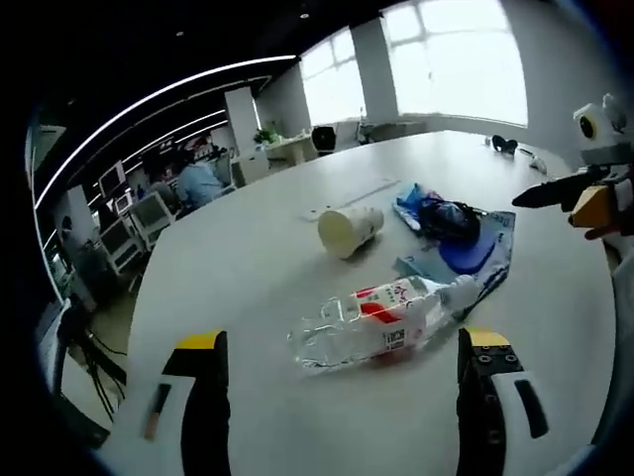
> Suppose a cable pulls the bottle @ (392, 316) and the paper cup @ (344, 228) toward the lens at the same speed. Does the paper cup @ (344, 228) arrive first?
no
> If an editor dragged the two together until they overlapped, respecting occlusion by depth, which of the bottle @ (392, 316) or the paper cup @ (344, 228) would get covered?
the paper cup
